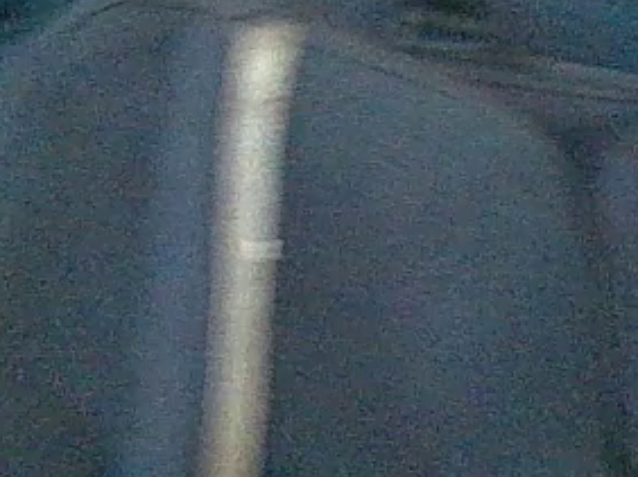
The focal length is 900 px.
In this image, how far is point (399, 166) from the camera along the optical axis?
216 millimetres

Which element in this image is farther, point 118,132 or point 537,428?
point 537,428

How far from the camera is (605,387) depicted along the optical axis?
23.5 cm

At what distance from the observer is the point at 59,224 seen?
17.0 centimetres

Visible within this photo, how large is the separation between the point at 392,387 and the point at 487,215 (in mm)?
56

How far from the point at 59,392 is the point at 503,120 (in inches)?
5.44

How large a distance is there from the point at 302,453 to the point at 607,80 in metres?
0.170

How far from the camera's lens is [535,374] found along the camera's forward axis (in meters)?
0.216

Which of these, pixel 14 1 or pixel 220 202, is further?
pixel 14 1

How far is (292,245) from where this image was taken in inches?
7.62

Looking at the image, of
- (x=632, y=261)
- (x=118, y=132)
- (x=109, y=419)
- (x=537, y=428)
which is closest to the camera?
(x=109, y=419)

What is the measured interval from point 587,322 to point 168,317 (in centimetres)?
11.5

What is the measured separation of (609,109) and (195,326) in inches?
6.43

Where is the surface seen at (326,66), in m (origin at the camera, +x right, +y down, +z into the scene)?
(0.002, -0.041, 0.216)

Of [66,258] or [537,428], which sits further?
[537,428]

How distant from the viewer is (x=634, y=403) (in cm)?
23.9

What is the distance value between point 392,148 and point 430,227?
0.021 metres

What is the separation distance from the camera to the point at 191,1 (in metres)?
0.208

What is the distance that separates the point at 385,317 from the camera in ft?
0.655

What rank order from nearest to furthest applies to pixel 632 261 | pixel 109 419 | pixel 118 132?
pixel 109 419
pixel 118 132
pixel 632 261

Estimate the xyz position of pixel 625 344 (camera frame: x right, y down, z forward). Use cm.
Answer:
(8.6, 3.0, 24.5)

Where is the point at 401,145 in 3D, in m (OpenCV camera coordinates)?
(0.021, -0.023, 0.219)

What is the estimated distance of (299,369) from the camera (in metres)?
0.184
